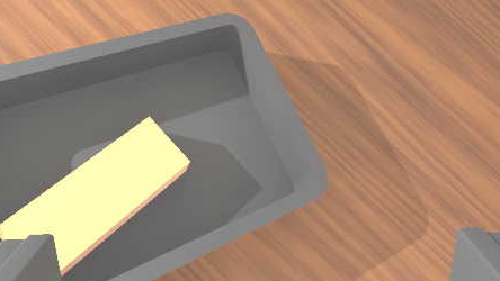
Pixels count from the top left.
Prompt: Which is closest to the pincers, the tray at (77, 111) or the block at (100, 193)?
Response: the block

Prompt: Calculate the end-effector-frame translation, excluding approach, that aligns the gripper with the spot at (405, 50). [cm]
Response: right: 9.7 cm and up: 2.6 cm

Prompt: How far to the side of the end effector does the spot at (50, 148) lie? [cm]
Response: left: 8.8 cm

Prompt: From the camera, how far is the spot at (50, 148)? [cm]
Response: 17.4 cm

Prompt: Looking down the gripper's axis, how far ahead of the tips is the spot at (405, 50)? [cm]
Response: 17.0 cm

